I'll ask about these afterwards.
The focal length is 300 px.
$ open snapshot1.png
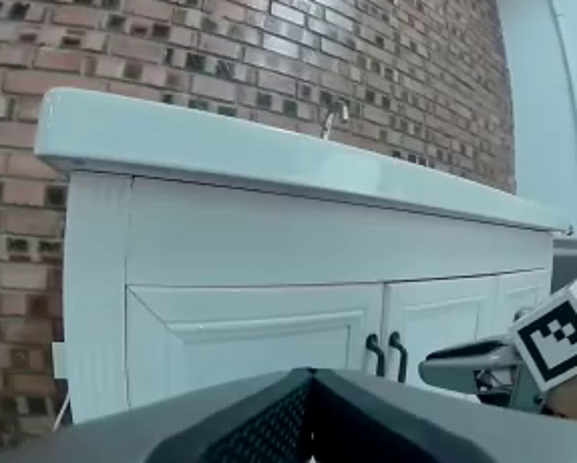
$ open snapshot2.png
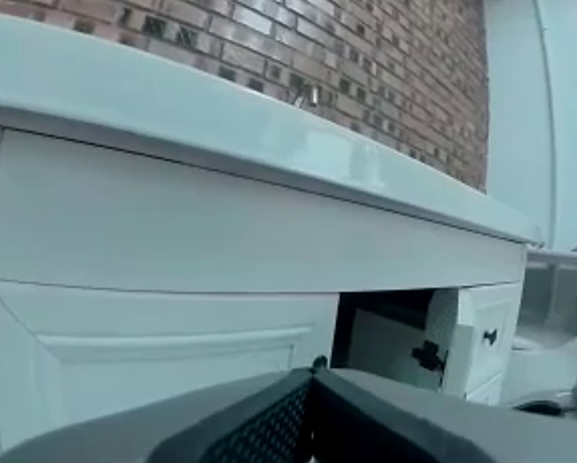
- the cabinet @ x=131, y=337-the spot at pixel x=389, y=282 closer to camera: the cabinet @ x=131, y=337
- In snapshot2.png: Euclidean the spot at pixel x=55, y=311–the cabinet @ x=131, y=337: 2 inches
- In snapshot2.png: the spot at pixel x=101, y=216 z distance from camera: 7 inches
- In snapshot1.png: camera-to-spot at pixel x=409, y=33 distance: 42 inches
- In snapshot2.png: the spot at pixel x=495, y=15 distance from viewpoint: 58 inches
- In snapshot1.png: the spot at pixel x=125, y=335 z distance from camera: 9 inches
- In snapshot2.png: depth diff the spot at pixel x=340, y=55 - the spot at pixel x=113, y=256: 27 inches
